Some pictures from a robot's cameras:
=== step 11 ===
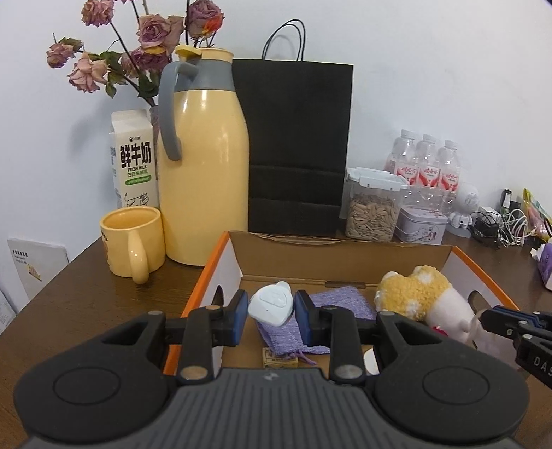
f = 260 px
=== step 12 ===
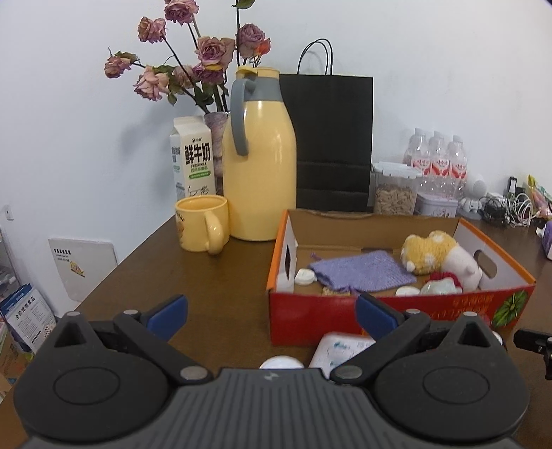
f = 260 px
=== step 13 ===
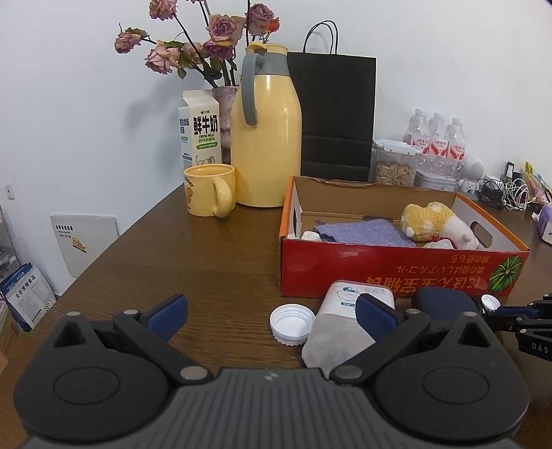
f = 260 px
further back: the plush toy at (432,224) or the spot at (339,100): spot at (339,100)
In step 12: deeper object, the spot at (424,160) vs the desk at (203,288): spot at (424,160)
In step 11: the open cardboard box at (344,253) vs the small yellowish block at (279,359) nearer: small yellowish block
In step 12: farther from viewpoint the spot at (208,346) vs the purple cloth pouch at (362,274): purple cloth pouch at (362,274)
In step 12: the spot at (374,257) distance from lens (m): 0.405
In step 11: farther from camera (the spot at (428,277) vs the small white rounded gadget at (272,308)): spot at (428,277)
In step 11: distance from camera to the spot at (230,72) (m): 0.333
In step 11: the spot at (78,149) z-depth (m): 0.563
